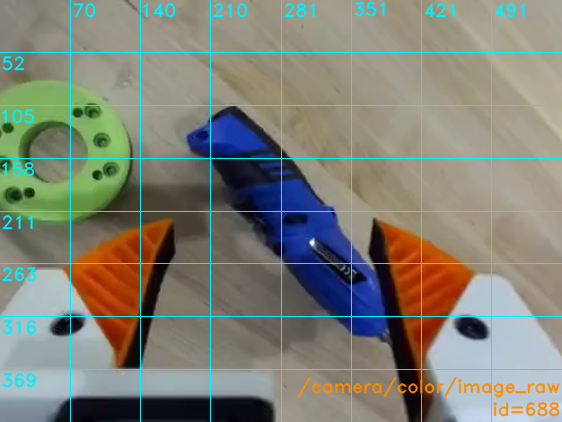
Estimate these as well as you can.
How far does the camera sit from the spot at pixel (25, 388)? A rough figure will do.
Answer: Depth: 9 cm.
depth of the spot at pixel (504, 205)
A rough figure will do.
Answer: Its depth is about 35 cm.
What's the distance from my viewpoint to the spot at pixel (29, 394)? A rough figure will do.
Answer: Roughly 9 cm from the viewpoint.
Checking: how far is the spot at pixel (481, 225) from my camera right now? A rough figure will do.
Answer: I'd estimate 34 cm.
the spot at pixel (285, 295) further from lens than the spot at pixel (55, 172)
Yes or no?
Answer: Yes
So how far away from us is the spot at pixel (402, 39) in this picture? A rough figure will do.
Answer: Approximately 31 cm.
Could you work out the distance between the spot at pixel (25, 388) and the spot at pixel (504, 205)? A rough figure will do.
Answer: That's roughly 35 cm.
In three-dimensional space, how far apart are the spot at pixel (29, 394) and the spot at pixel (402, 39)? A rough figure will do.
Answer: About 31 cm apart.
